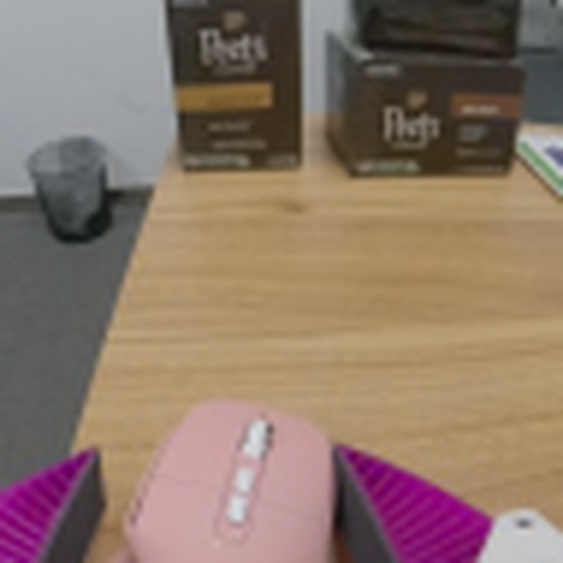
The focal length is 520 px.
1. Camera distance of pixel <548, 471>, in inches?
Around 8.0 in.
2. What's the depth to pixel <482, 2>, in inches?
Around 13.2 in.
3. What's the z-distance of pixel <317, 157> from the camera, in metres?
Around 0.441 m.
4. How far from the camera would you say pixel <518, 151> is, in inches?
Around 18.1 in.
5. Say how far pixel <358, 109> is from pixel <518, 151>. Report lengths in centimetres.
Around 19.8 cm.
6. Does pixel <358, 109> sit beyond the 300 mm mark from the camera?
Yes.
